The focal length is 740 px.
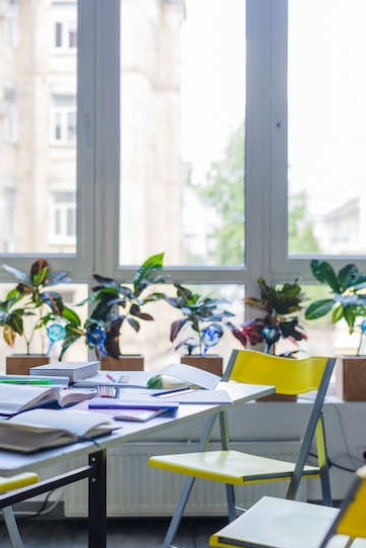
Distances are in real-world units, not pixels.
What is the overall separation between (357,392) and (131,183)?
4.97 feet

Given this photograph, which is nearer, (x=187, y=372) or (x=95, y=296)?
(x=187, y=372)

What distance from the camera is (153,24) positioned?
3.80m

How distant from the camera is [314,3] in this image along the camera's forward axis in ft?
12.4

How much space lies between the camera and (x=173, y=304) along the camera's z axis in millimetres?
3442

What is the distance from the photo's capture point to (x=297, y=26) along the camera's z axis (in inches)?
149

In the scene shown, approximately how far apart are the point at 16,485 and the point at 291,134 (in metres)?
2.35

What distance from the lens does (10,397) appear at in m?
1.91

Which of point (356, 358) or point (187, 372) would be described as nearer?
point (187, 372)

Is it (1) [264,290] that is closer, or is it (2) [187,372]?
(2) [187,372]

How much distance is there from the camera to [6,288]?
149 inches

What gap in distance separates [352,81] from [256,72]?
1.65 ft

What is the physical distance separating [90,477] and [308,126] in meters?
2.39

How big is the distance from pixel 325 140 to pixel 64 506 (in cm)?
220

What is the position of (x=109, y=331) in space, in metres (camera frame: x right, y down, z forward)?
(-0.34, 0.26, 3.42)

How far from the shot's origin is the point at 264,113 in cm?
376

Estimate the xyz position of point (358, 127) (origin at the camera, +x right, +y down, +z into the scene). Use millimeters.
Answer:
(905, -753, 3817)

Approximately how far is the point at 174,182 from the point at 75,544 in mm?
1785

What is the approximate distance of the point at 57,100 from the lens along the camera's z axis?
3788mm

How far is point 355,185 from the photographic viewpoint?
3.82 metres

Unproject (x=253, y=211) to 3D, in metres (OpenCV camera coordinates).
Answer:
(0.36, -0.32, 3.77)
